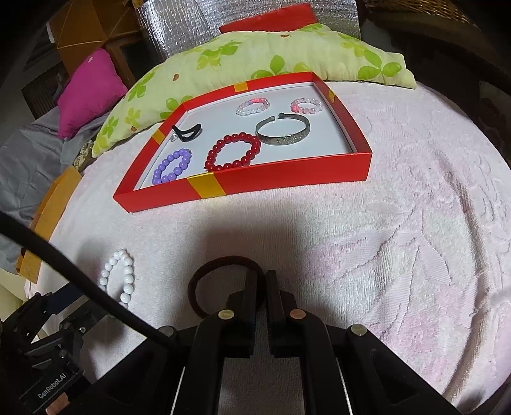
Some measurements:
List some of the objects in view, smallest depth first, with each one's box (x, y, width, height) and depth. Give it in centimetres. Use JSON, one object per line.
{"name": "cardboard box", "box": [113, 72, 259, 140], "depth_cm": 17.4}
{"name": "silver cuff bracelet", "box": [256, 113, 54, 32], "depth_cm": 18.8}
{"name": "red bead bracelet", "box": [205, 132, 56, 40], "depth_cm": 19.3}
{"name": "purple bead bracelet", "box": [152, 148, 40, 37], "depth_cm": 21.0}
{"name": "pink and white bracelet", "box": [291, 98, 32, 16], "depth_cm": 22.5}
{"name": "black hair clip", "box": [171, 124, 30, 18], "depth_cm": 24.5}
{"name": "pink and white bracelet", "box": [236, 98, 34, 18], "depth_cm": 25.9}

